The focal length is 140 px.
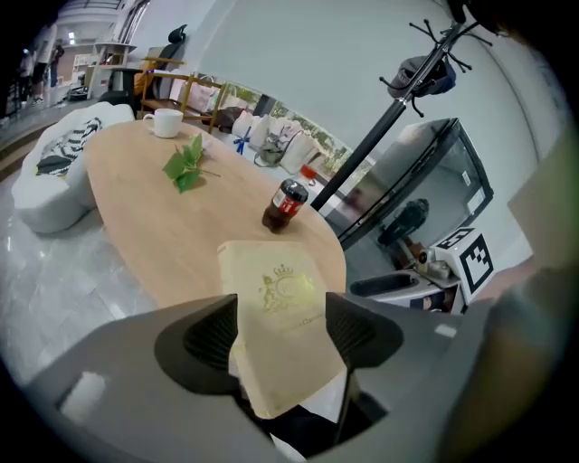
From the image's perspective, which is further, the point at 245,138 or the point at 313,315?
the point at 245,138

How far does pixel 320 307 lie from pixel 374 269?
2.004 meters

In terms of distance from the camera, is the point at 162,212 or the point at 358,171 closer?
the point at 162,212

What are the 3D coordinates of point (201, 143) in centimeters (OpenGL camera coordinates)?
(-24.8, 25.1, -32.4)

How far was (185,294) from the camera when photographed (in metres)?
0.148

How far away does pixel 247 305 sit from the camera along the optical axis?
14.6 cm

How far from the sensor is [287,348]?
13.3cm

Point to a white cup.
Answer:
[164,122]

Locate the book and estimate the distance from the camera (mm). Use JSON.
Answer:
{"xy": [272, 281], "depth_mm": 183}

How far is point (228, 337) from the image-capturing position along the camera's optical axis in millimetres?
74

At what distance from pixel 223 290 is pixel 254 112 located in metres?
1.284

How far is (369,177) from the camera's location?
0.641 meters

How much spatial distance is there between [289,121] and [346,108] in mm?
403

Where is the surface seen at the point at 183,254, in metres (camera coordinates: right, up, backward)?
(-0.158, -0.040, -0.179)

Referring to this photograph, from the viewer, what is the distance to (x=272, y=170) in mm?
879

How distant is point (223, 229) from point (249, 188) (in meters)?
0.178

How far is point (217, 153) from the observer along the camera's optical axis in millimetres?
427

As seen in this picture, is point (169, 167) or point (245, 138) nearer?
point (169, 167)

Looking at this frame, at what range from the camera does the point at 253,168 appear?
486 mm
